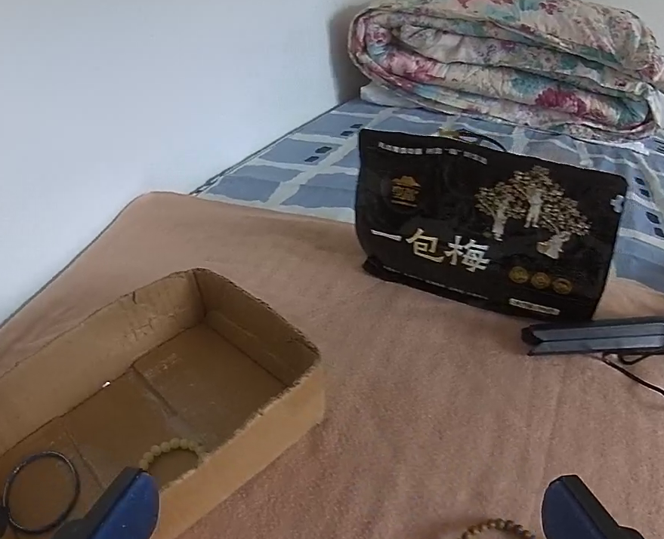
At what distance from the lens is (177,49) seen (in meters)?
0.614

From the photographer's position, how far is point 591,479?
263 mm

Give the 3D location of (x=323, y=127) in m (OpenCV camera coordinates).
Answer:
(-0.018, -0.299, 0.947)

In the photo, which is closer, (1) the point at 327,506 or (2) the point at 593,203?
(1) the point at 327,506

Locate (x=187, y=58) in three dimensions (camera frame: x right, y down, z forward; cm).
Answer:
(-21.9, -32.9, 63.9)

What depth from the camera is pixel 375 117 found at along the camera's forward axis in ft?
3.278

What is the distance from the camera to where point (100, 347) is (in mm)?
346

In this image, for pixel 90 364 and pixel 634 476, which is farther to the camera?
pixel 90 364

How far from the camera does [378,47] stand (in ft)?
3.233

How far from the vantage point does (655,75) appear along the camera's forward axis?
2.406 ft

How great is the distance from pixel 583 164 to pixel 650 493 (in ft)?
2.292

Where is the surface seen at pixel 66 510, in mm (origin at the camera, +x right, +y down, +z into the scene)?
(-186, 158, 251)

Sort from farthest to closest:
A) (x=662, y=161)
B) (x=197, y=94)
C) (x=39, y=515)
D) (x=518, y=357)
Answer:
(x=662, y=161)
(x=197, y=94)
(x=518, y=357)
(x=39, y=515)

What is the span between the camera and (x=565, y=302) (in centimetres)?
37.2

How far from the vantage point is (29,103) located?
42.2 cm

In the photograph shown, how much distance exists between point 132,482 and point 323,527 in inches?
7.89

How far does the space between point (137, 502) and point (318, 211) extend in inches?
20.65

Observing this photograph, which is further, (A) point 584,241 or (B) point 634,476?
(A) point 584,241

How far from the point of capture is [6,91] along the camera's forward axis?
391 mm

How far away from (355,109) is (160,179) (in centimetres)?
56.3

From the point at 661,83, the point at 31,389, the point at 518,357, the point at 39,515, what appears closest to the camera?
the point at 39,515

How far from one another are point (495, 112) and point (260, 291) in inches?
30.60

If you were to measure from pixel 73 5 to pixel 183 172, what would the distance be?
328 mm
